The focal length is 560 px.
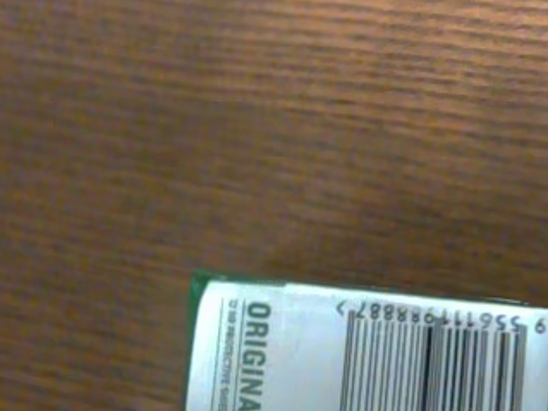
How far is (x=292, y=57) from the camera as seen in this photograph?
118 mm

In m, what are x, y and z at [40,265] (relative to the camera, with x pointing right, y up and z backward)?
(-0.047, -0.013, -0.124)

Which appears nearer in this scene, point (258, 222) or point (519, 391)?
point (519, 391)

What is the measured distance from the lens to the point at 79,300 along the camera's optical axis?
0.121 metres

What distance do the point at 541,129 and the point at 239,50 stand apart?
0.064m

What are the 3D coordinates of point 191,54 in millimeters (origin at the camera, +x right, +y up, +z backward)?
(-16, 31, -123)

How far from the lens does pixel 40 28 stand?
132mm

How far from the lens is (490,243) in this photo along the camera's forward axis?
10.2cm

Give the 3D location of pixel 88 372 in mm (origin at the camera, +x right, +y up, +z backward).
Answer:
(-37, -34, -118)

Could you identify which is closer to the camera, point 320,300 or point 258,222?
point 320,300

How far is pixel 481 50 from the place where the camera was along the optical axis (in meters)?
0.109

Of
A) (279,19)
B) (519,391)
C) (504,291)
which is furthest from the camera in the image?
(279,19)

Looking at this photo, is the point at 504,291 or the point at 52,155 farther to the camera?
the point at 52,155

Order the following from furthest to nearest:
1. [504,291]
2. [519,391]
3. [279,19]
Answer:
[279,19], [504,291], [519,391]

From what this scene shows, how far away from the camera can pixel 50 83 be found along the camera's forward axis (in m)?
0.129

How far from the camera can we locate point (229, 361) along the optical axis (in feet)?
0.272

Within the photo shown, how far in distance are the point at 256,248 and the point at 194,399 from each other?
37 mm

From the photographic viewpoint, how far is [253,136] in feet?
0.386

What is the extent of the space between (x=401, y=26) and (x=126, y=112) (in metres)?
0.060

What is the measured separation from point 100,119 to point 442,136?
7.1 cm

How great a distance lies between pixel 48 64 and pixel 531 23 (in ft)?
0.331

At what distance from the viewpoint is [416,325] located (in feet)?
0.254

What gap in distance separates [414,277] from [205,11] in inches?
2.78
